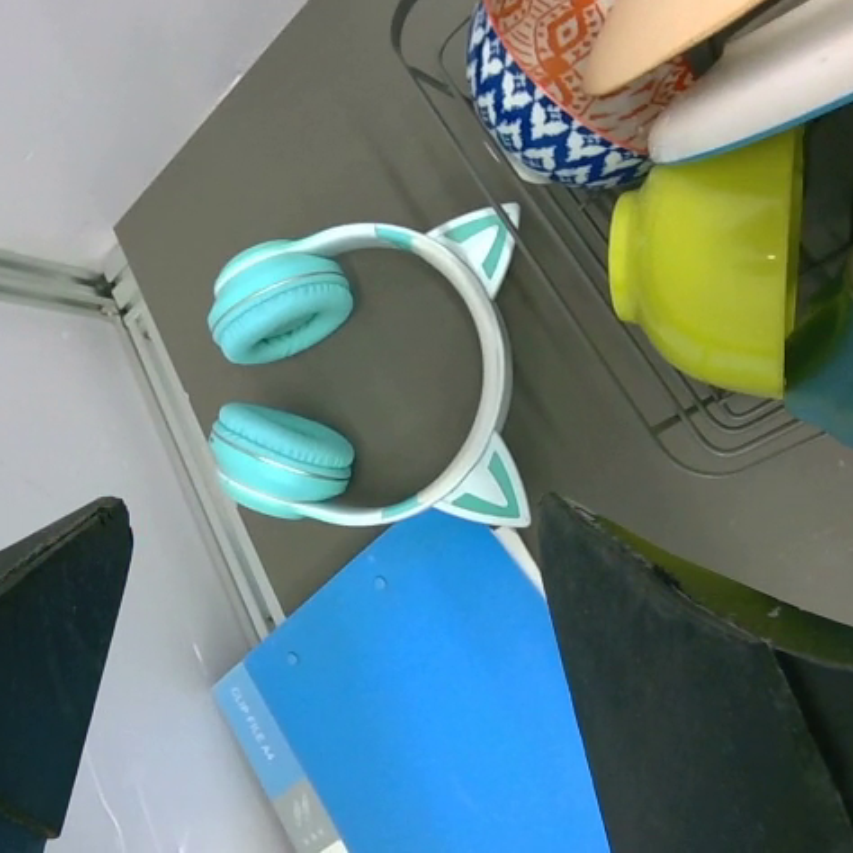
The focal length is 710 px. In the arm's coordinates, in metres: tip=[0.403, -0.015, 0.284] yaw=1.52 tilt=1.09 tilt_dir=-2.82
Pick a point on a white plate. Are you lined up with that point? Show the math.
White plate: at (823, 53)
Where the gripper would land if lowered straight down: (625, 503)
Gap right in the picture ~ 0.092 m
Gap up in the picture ~ 0.118 m
Picture right, in the arm's axes = (cos(yaw), sin(yaw)) = (cos(1.52), sin(1.52)) = (0.051, 0.999)
Picture up, in the arm's axes = (-sin(yaw), cos(yaw)) = (-0.999, 0.051)
Move = gap right * picture right + gap up * picture up = 0.092 * (0.051, 0.999) + 0.118 * (-0.999, 0.051) = (-0.113, 0.098) m
Target = tip + move = (0.403, -0.015) + (-0.113, 0.098) = (0.290, 0.083) m
Length of the move = sqrt((-0.113)**2 + 0.098**2) = 0.150 m
Lined up (within 0.02 m)? 0.150 >= 0.02, so no
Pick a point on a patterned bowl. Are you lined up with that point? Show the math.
Patterned bowl: at (542, 141)
Where the gripper would land if lowered straight down: (625, 503)
Gap right in the picture ~ 0.001 m
Gap up in the picture ~ 0.145 m
Picture right, in the arm's axes = (cos(yaw), sin(yaw)) = (cos(1.52), sin(1.52)) = (0.051, 0.999)
Picture up, in the arm's axes = (-sin(yaw), cos(yaw)) = (-0.999, 0.051)
Move = gap right * picture right + gap up * picture up = 0.001 * (0.051, 0.999) + 0.145 * (-0.999, 0.051) = (-0.145, 0.008) m
Target = tip + move = (0.403, -0.015) + (-0.145, 0.008) = (0.258, -0.007) m
Length of the move = sqrt((-0.145)**2 + 0.008**2) = 0.145 m
Lined up (within 0.02 m)? 0.145 >= 0.02, so no
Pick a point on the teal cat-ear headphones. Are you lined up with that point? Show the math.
Teal cat-ear headphones: at (283, 296)
Where the gripper would land if lowered straight down: (625, 503)
Gap right in the picture ~ -0.163 m
Gap up in the picture ~ 0.118 m
Picture right, in the arm's axes = (cos(yaw), sin(yaw)) = (cos(1.52), sin(1.52)) = (0.051, 0.999)
Picture up, in the arm's axes = (-sin(yaw), cos(yaw)) = (-0.999, 0.051)
Move = gap right * picture right + gap up * picture up = -0.163 * (0.051, 0.999) + 0.118 * (-0.999, 0.051) = (-0.126, -0.157) m
Target = tip + move = (0.403, -0.015) + (-0.126, -0.157) = (0.277, -0.172) m
Length of the move = sqrt((-0.126)**2 + (-0.157)**2) = 0.201 m
Lined up (within 0.02 m)? 0.201 >= 0.02, so no
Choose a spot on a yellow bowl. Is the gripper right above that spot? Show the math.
Yellow bowl: at (706, 240)
Where the gripper would land if lowered straight down: (625, 503)
Gap right in the picture ~ 0.059 m
Gap up in the picture ~ 0.087 m
Picture right, in the arm's axes = (cos(yaw), sin(yaw)) = (cos(1.52), sin(1.52)) = (0.051, 0.999)
Picture up, in the arm's axes = (-sin(yaw), cos(yaw)) = (-0.999, 0.051)
Move = gap right * picture right + gap up * picture up = 0.059 * (0.051, 0.999) + 0.087 * (-0.999, 0.051) = (-0.084, 0.063) m
Target = tip + move = (0.403, -0.015) + (-0.084, 0.063) = (0.319, 0.048) m
Length of the move = sqrt((-0.084)**2 + 0.063**2) = 0.105 m
Lined up (within 0.02 m)? 0.105 >= 0.02, so no
